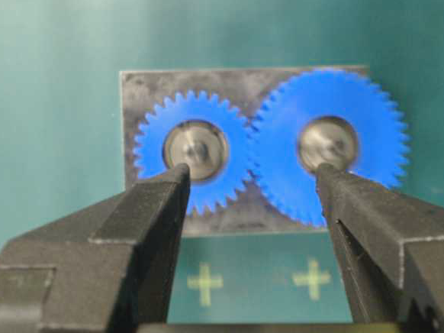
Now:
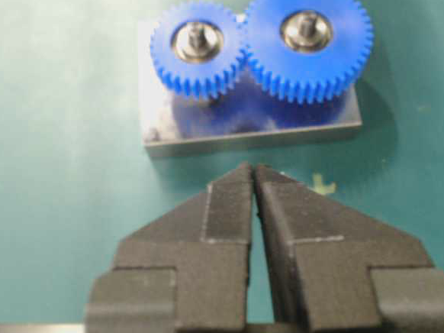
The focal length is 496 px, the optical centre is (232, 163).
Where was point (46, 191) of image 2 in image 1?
hidden
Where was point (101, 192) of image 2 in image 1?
hidden
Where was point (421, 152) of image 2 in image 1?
hidden
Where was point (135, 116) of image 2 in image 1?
[114, 173]
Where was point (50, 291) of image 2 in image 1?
out of view
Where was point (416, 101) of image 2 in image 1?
[430, 182]
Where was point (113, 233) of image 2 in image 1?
hidden
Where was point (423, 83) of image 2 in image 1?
[443, 160]
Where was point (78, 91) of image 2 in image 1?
[45, 134]
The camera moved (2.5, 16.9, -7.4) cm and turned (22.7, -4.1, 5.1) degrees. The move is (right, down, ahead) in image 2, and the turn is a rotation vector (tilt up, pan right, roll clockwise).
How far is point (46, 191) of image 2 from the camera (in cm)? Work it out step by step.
In image 1: hidden, so can't triangulate
Depth by eye: about 34.8 cm
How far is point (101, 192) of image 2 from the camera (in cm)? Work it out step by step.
In image 1: hidden, so can't triangulate
Depth by eye: about 34.6 cm
